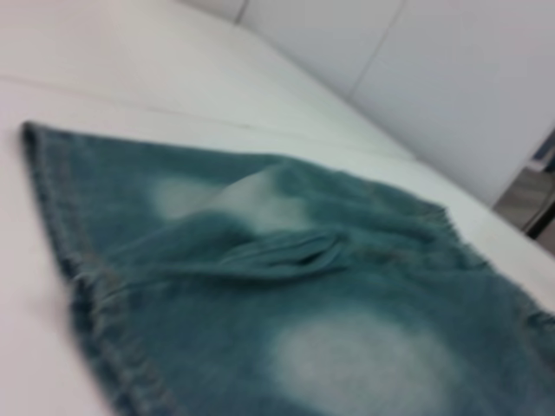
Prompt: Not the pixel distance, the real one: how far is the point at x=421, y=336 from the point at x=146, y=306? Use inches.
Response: Estimated: 9.0 in.

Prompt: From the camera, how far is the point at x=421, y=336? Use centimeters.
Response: 41.4 cm or so.

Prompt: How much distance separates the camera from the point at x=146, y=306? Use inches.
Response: Estimated at 11.4 in.

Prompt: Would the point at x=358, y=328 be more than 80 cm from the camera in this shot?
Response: nope

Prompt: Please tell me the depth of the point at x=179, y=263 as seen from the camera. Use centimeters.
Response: Close to 33.1 cm.

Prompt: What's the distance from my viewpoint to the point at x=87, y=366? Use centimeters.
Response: 24.6 cm, roughly.

